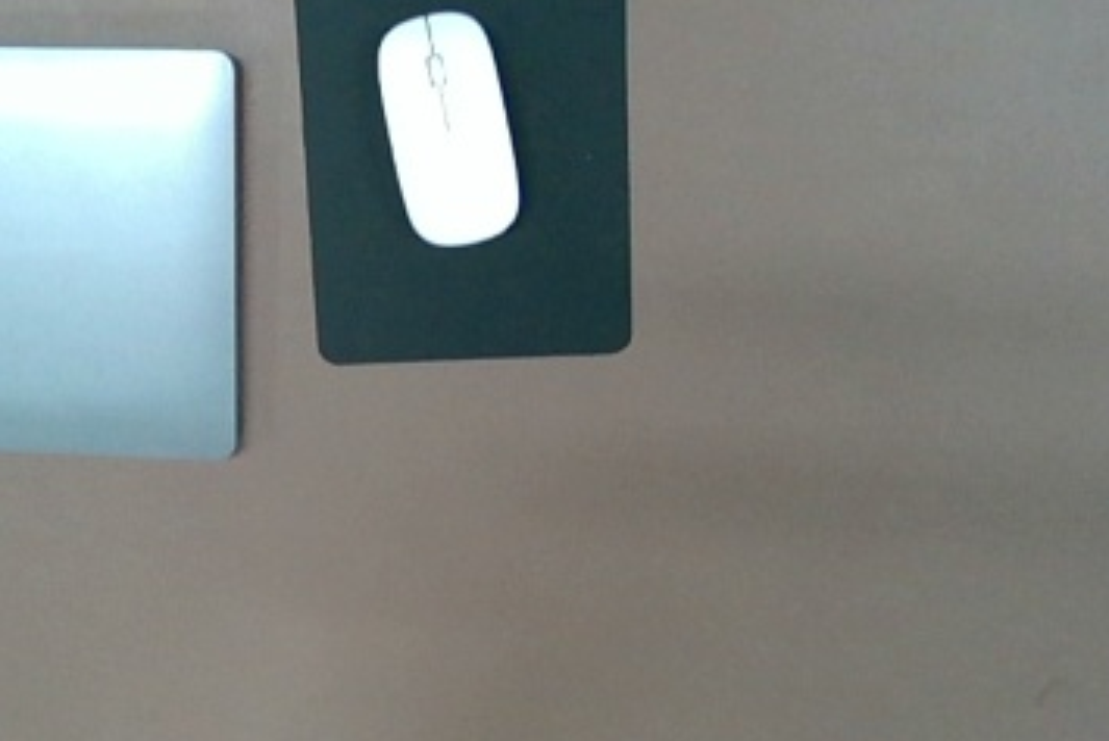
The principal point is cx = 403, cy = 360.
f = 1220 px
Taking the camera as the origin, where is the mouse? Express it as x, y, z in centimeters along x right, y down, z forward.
(2.2, -11.2, 59.1)
